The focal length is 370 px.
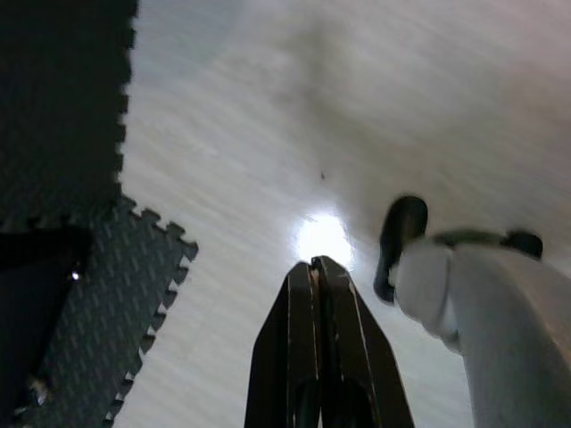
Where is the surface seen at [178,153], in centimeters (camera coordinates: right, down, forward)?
(-20.7, -10.9, 68.1)

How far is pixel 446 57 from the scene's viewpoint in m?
0.58

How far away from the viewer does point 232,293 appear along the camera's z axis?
2.271 ft

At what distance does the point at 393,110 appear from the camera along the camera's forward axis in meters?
0.60

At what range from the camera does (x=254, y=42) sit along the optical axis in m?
0.64

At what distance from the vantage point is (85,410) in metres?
0.78

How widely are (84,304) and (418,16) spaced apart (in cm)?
82.6

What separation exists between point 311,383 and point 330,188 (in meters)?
0.57

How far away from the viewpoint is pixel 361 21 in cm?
59.4

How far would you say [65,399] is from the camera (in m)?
0.79

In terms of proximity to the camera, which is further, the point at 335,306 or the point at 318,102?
the point at 318,102

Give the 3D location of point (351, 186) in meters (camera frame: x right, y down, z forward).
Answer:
(0.106, -0.043, 0.622)

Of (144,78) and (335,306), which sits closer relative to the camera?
(335,306)

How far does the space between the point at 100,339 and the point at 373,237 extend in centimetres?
59.7

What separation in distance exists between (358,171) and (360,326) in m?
0.56

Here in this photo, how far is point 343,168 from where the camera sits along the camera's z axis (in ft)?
2.03

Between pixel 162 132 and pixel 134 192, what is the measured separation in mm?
131

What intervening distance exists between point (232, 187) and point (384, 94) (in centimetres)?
31.1

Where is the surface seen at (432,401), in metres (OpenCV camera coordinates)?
(0.250, 0.332, 0.628)

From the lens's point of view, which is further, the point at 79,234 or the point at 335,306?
the point at 79,234

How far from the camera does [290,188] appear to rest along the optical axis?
65.0cm
